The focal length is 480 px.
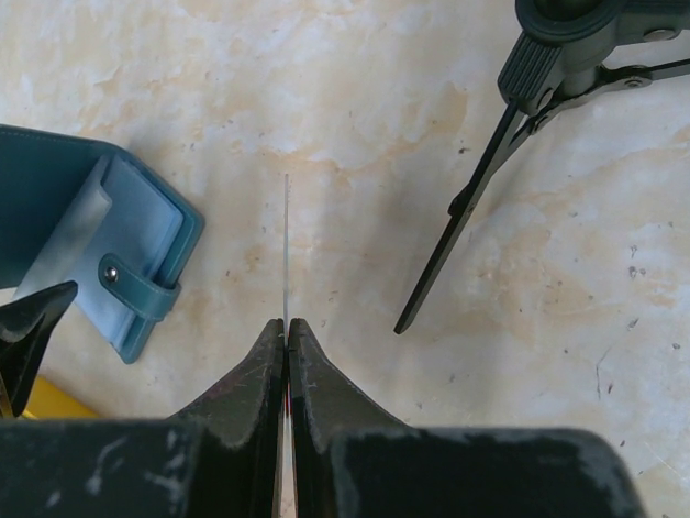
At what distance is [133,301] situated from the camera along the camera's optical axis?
24.8cm

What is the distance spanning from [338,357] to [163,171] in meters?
0.148

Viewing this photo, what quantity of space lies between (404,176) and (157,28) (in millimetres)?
179

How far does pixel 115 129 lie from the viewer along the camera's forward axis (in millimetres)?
283

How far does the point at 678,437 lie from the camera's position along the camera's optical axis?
0.540ft

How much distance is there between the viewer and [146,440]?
0.102ft

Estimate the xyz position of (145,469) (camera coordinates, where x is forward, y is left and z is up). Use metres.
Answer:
(0.030, 0.013, -0.014)

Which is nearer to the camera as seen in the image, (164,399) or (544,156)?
(544,156)

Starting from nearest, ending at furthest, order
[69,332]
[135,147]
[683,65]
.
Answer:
[683,65] → [135,147] → [69,332]

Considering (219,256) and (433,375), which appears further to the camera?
(219,256)

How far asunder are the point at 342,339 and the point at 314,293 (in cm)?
2.5

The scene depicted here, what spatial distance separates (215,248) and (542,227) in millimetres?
156

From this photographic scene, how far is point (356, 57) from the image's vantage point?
8.42 inches

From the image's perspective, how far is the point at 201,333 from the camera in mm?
253

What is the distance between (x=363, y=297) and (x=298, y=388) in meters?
0.123

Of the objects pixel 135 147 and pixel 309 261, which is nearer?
pixel 309 261

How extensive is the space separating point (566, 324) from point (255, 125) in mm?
165

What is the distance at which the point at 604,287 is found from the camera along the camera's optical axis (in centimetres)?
17.3

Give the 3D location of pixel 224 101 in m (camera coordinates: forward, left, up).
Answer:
(0.246, 0.064, 0.083)

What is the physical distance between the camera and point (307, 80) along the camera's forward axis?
0.225 m

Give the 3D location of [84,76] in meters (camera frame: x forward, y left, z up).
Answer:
(0.297, 0.172, 0.120)

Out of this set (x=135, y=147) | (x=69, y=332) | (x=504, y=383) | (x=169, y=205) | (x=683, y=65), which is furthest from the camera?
(x=69, y=332)

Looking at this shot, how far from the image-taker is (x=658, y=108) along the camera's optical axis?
0.548 feet
